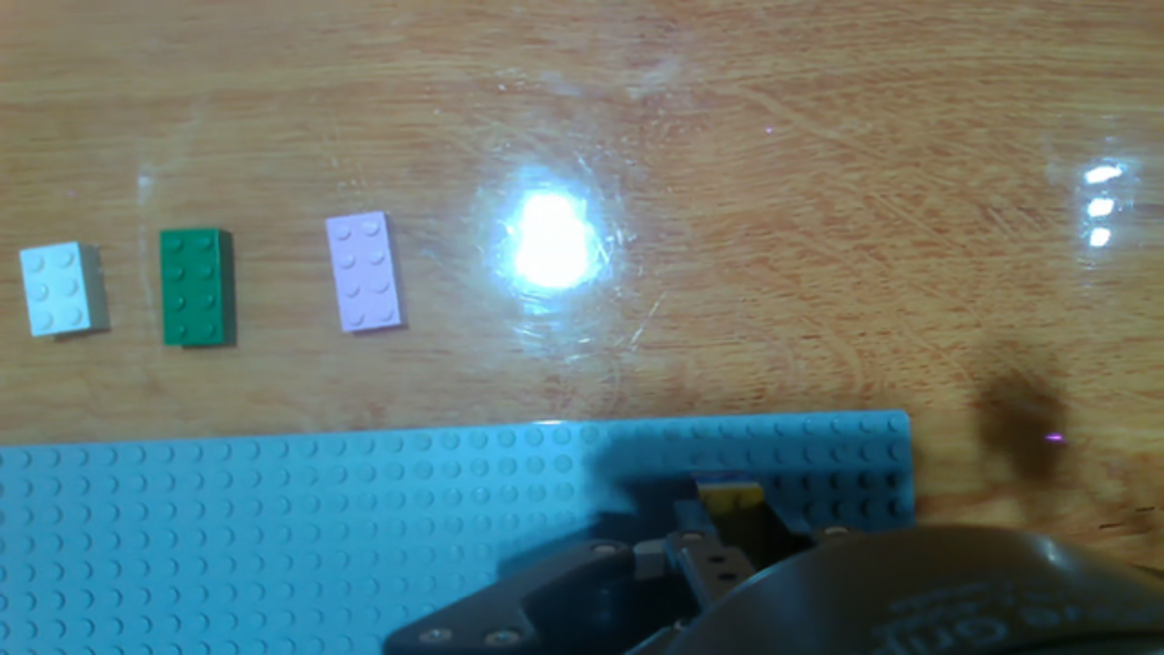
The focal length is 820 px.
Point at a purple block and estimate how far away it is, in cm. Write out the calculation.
Pixel: (357, 233)
Opposite edges: (355, 216), (372, 327)
Size in the image = √((372 − 355)² + (327 − 216)²) = 112 px
Real size ≈ 3.2 cm
Depth = focal length × real size ÷ size in the image = 820 × 3.2 ÷ 112 = 23.4 cm
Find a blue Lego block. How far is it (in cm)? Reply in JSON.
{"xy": [273, 544], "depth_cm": 23.1}
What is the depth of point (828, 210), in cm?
24.1
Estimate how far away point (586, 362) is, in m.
0.238
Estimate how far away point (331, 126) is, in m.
0.239
